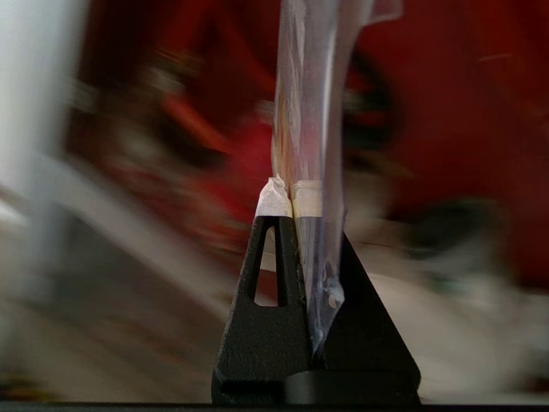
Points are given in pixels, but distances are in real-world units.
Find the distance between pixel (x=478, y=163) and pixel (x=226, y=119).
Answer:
27.1cm.
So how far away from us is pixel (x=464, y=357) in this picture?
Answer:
44.5cm.
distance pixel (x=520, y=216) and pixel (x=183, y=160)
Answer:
40.3cm.
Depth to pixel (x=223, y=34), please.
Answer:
36.8cm.
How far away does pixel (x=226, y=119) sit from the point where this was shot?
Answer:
37.8cm.
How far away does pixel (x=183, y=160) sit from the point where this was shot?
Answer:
47.4cm.
